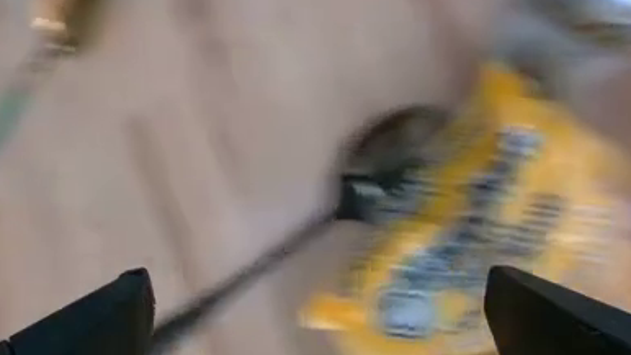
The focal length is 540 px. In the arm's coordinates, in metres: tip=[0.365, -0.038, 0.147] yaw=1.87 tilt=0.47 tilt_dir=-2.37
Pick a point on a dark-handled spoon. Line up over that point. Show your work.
Dark-handled spoon: pixel (301, 236)
Where the gripper would land: (365, 271)
Gap right in the picture ≈ -0.034 m
Gap up in the picture ≈ 0.014 m
Picture right, in the arm's axes = (cos(yaw), sin(yaw)) = (cos(1.87), sin(1.87)) = (-0.295, 0.956)
Picture up, in the arm's axes = (-sin(yaw), cos(yaw)) = (-0.956, -0.295)
Move = gap right · picture right + gap up · picture up = -0.034 · (-0.295, 0.956) + 0.014 · (-0.956, -0.295) = (-0.003, -0.037) m
Goal = tip + move = (0.365, -0.038) + (-0.003, -0.037) = (0.362, -0.075) m
Distance to move = √((-0.003)² + (-0.037)²) = 0.037 m
Already lined up (within 0.02 m)? 0.037 ≥ 0.02, so no
